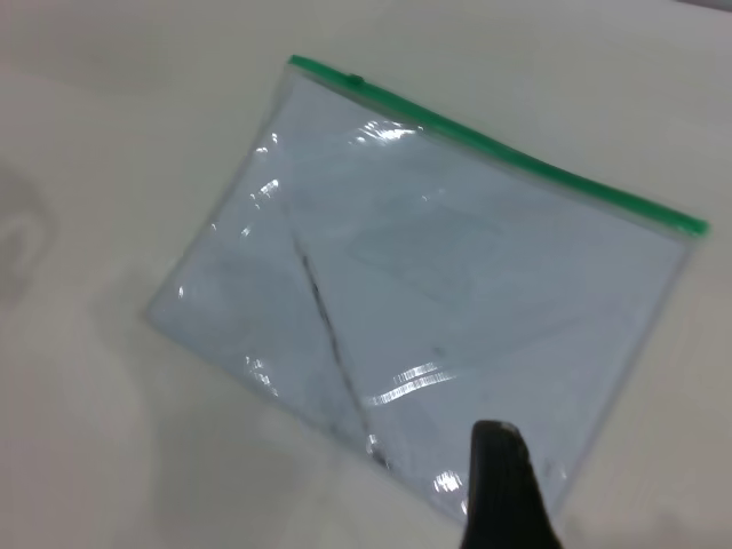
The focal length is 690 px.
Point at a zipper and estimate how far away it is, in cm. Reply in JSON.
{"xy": [491, 143], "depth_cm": 46.5}
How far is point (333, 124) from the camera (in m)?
0.50
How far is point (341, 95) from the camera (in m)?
0.51
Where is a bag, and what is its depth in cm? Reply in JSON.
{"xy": [434, 275], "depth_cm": 44.9}
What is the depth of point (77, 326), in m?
0.51
